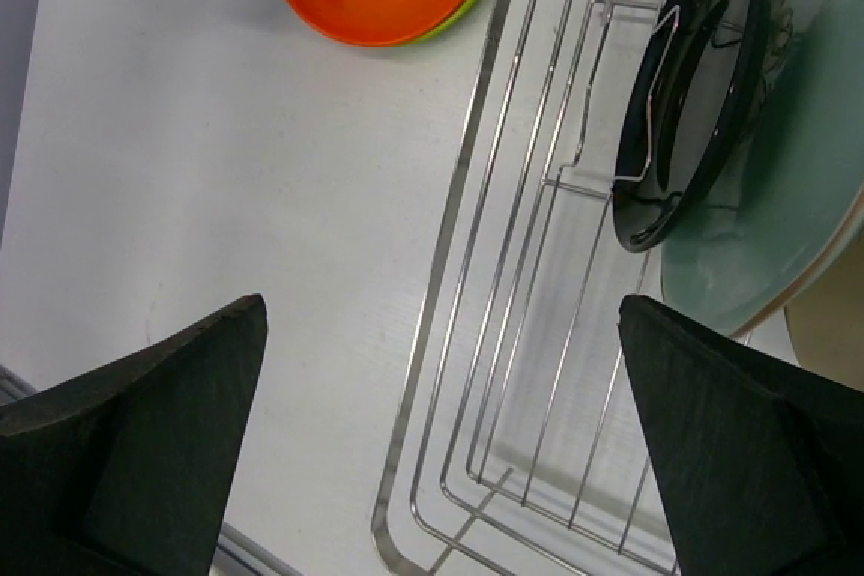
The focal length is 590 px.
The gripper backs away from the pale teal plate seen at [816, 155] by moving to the left.
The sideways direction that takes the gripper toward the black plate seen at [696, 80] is right.
